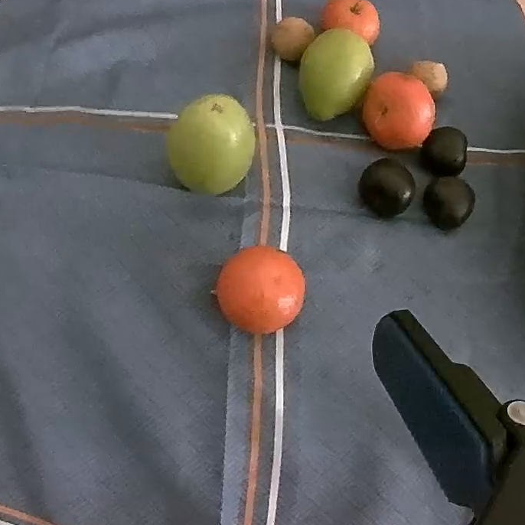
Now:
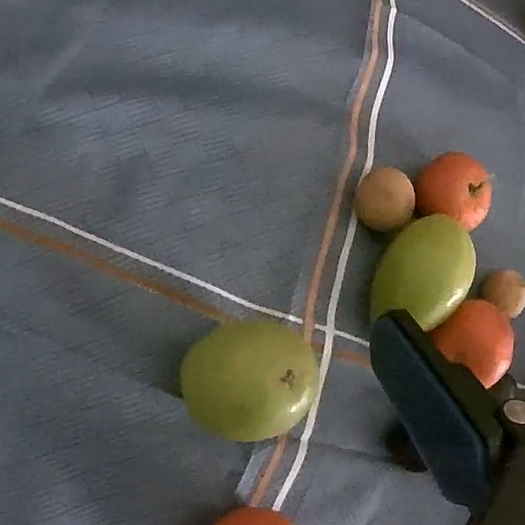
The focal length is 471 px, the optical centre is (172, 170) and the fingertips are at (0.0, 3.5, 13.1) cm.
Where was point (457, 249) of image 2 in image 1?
[343, 40]
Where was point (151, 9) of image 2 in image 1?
out of view
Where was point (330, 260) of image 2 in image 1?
[266, 85]
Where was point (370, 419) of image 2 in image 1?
[339, 183]
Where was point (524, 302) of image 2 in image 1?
[446, 78]
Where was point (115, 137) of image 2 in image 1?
[101, 58]
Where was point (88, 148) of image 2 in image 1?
[86, 68]
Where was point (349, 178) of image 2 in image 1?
[267, 37]
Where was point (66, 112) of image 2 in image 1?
[69, 54]
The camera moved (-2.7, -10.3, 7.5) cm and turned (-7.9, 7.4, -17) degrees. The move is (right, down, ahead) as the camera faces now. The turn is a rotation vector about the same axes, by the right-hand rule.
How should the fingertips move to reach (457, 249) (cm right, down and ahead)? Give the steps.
Match in image 1: (343, 40)
Lens distortion: too large to triangulate
Depth by eye ≈ 15.1 cm
Right of the camera ≈ 10.6 cm
Down from the camera ≈ 2.9 cm
From the fingertips = (right, down, depth) - fingertips = (10.6, 2.9, 15.1) - (0.0, 3.5, 13.1) = (10.6, -0.6, 2.0) cm
Between the fingers? no
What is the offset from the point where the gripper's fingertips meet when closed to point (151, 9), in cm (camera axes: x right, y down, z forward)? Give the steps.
Match in image 1: out of view, so can't triangulate
Depth by eye ≈ 19.7 cm
Right of the camera ≈ -0.9 cm
Down from the camera ≈ -7.0 cm
From the fingertips = (right, down, depth) - fingertips = (-0.9, -7.0, 19.7) - (0.0, 3.5, 13.1) = (-0.9, -10.5, 6.6) cm
Between the fingers? no
